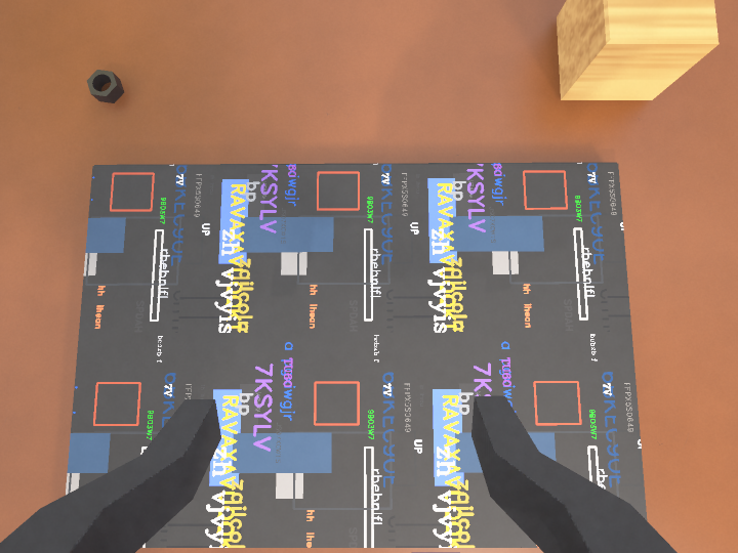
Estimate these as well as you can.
1. how far is the book at (356, 341) in front of gripper along the direction its pointing
Tell me briefly.
Around 0.054m forward.
2. From the tips of the fingers, how far forward along the approach axis is the nut at (100, 81)? Tell me briefly.
That'd be 0.117m.
3. What depth does the camera see the block at (630, 46) at? Tell me briefly.
It's 0.173m away.
4. Vertical misalignment, gripper frame, to the nut at (100, 81): how much and which way? Tell me briefly.
Go 0.105m up.
5. The nut at (100, 81), left or right of the fingertips, and how much? Tell me briefly.
My estimate is 0.123m to the left.
6. How far does point (537, 241) lie from the point of view of this shot? Tell me briefly.
Roughly 0.195m from the viewpoint.
